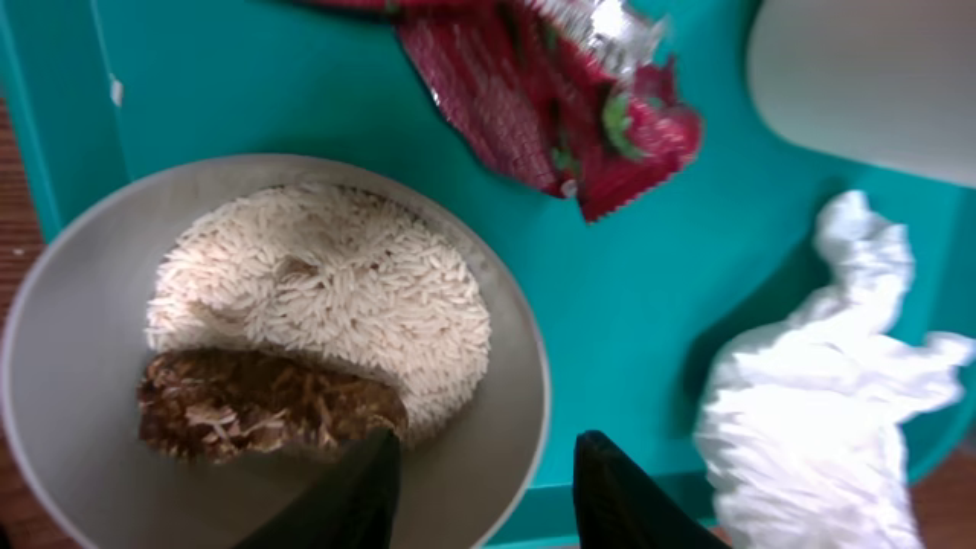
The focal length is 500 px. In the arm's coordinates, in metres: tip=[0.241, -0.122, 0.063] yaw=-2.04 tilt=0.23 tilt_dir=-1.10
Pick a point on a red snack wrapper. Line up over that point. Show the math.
Red snack wrapper: pixel (554, 93)
Spot straight below the gripper: (461, 337)
Gap right in the image: about 0.020 m
Gap up in the image: about 0.069 m
Image right, in the arm's axes = (cos(yaw), sin(yaw)) = (cos(-2.04), sin(-2.04)) = (-0.452, -0.892)
Image up, in the arm's axes = (-sin(yaw), cos(yaw)) = (0.892, -0.452)
Move = gap right * image right + gap up * image up = 0.020 * (-0.452, -0.892) + 0.069 * (0.892, -0.452) = (0.053, -0.049) m
Goal = tip + move = (0.241, -0.122) + (0.053, -0.049) = (0.294, -0.171) m
Distance to move = sqrt(0.053^2 + (-0.049)^2) = 0.072 m
Lined up before moving (within 0.02 m)? 0.072 >= 0.02, so no
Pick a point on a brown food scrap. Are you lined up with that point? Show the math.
Brown food scrap: pixel (232, 403)
Spot straight below the gripper: (461, 337)
Gap right in the image: about -0.062 m
Gap up in the image: about -0.010 m
Image right, in the arm's axes = (cos(yaw), sin(yaw)) = (cos(-2.04), sin(-2.04)) = (-0.452, -0.892)
Image up, in the arm's axes = (-sin(yaw), cos(yaw)) = (0.892, -0.452)
Move = gap right * image right + gap up * image up = -0.062 * (-0.452, -0.892) + (-0.010) * (0.892, -0.452) = (0.019, 0.060) m
Goal = tip + move = (0.241, -0.122) + (0.019, 0.060) = (0.260, -0.062) m
Distance to move = sqrt(0.019^2 + 0.060^2) = 0.063 m
Lined up (within 0.02 m)? 0.063 >= 0.02, so no
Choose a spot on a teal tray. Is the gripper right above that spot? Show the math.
Teal tray: pixel (252, 75)
Spot straight below the gripper: (461, 337)
Gap right in the image: about -0.056 m
Gap up in the image: about 0.075 m
Image right, in the arm's axes = (cos(yaw), sin(yaw)) = (cos(-2.04), sin(-2.04)) = (-0.452, -0.892)
Image up, in the arm's axes = (-sin(yaw), cos(yaw)) = (0.892, -0.452)
Move = gap right * image right + gap up * image up = -0.056 * (-0.452, -0.892) + 0.075 * (0.892, -0.452) = (0.092, 0.016) m
Goal = tip + move = (0.241, -0.122) + (0.092, 0.016) = (0.333, -0.106) m
Distance to move = sqrt(0.092^2 + 0.016^2) = 0.093 m
Lined up (within 0.02 m)? 0.093 >= 0.02, so no
